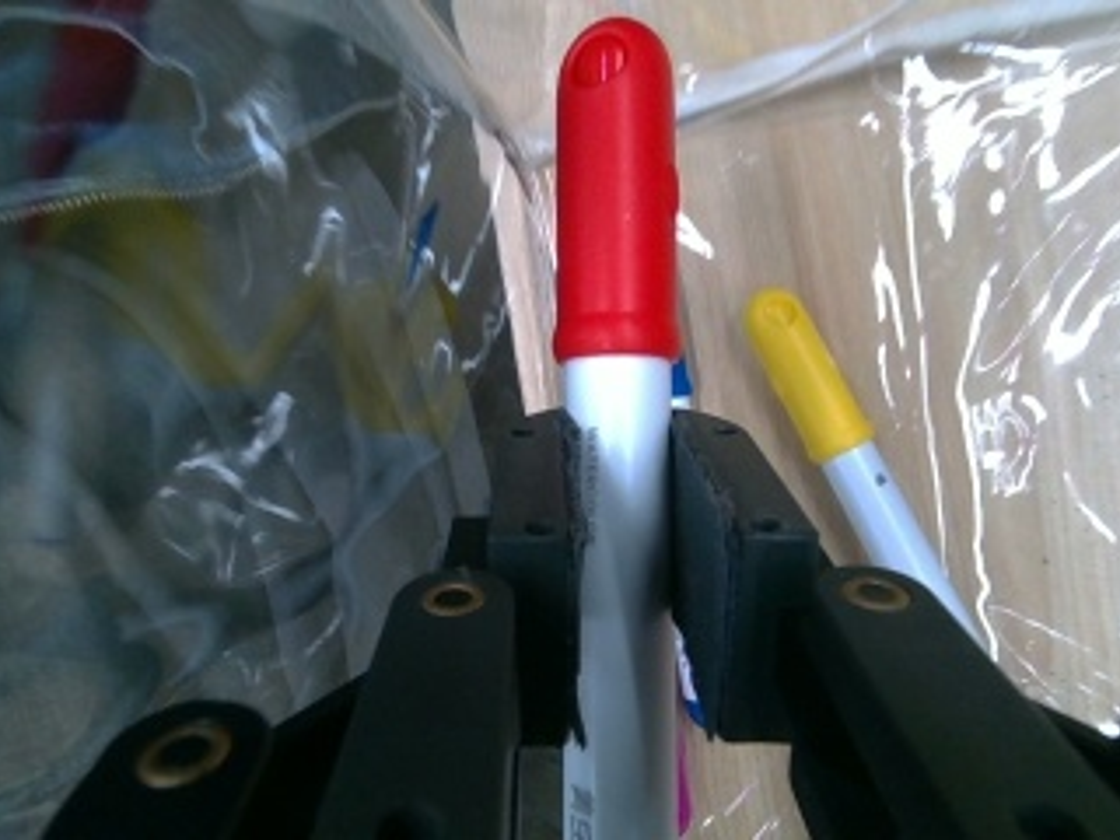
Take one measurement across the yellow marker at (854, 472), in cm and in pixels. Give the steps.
Actual size ≈ 1.3 cm
Opposite edges: (829, 486), (879, 460)
Apparent size = √((879 − 829)² + (486 − 460)²) = 56 px
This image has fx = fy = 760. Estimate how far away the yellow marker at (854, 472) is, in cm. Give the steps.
Depth = focal length × actual size / apparent size = 760 × 1.3 / 56 = 17.6 cm
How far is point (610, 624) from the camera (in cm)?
10.0
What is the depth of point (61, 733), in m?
0.20
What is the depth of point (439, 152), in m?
0.23
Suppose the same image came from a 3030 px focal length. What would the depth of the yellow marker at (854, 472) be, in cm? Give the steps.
Depth = focal length × actual size / apparent size = 3030 × 1.3 / 56 = 70.3 cm
